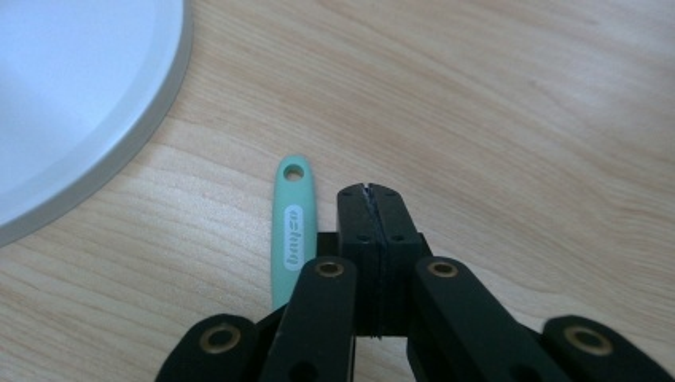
Comparing the spot at pixel (252, 129) and the handle at (292, 222), the smaller distance from the camera belongs to the handle at (292, 222).
Comparing the spot at pixel (427, 42) and the spot at pixel (124, 306), the smaller distance from the camera belongs to the spot at pixel (124, 306).
Comparing the spot at pixel (288, 113) and the spot at pixel (624, 34), the smaller distance from the camera belongs to the spot at pixel (288, 113).
The distance of the spot at pixel (624, 34) from the handle at (292, 222) is about 8 inches.
The estimated depth of the spot at pixel (613, 271) from the camera is 5 inches.
